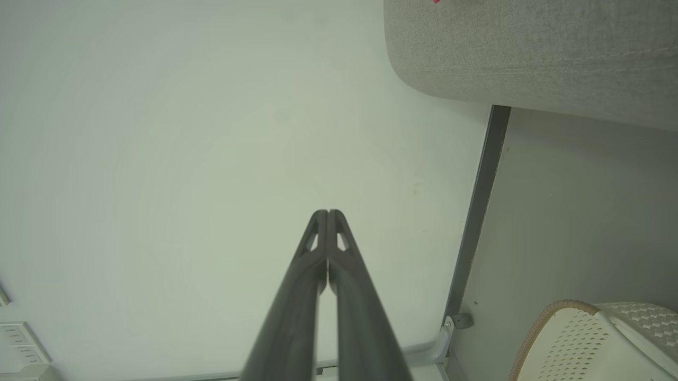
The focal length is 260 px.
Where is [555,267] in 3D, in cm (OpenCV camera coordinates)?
(43.5, 11.7, 51.9)

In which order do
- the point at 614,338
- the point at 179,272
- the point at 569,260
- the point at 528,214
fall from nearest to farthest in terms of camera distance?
1. the point at 614,338
2. the point at 569,260
3. the point at 528,214
4. the point at 179,272

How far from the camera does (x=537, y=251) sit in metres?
0.56

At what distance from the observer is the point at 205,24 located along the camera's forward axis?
44.4 centimetres

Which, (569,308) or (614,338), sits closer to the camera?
(569,308)

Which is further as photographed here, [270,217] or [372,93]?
[270,217]

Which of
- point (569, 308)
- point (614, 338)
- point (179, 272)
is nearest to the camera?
point (569, 308)

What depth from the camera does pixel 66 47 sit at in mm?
422

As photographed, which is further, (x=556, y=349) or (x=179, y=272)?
(x=179, y=272)

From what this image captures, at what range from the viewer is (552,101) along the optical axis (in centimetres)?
20.3

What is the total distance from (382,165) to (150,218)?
1.826 ft

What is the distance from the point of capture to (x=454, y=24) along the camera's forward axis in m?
0.23

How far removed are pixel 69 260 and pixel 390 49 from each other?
2.831 feet

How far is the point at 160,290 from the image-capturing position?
0.69m

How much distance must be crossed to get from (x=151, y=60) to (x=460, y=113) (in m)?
0.63

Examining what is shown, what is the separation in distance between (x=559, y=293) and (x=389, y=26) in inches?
23.38

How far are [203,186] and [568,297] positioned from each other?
793mm

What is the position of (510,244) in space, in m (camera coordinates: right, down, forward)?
(0.418, 0.084, 0.640)

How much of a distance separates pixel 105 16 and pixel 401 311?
1009 millimetres

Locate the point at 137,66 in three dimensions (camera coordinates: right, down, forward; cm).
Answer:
(-37.4, -26.3, 45.6)

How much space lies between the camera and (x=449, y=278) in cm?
82.6

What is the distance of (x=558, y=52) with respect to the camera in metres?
0.15

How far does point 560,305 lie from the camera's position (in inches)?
14.16
